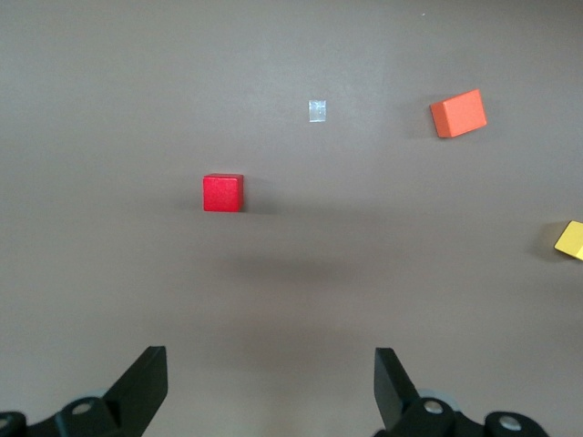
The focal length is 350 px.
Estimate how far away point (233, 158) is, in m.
0.535
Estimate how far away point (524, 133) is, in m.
0.521
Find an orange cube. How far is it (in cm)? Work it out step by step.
Pixel: (458, 113)
Edge pixels: (453, 97), (465, 133)
Apparent size = √((465 − 453)² + (133 − 97)²) = 38 px
Real size ≈ 5.1 cm
Distance from the camera = focal length × real size / apparent size = 350 × 5.1 / 38 = 47.0 cm
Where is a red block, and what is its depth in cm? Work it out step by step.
Pixel: (224, 192)
Edge pixels: (223, 174), (223, 211)
Apparent size = 211 − 174 = 37 px
Real size ≈ 5.3 cm
Distance from the camera = focal length × real size / apparent size = 350 × 5.3 / 37 = 50.1 cm
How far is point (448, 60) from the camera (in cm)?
50.0
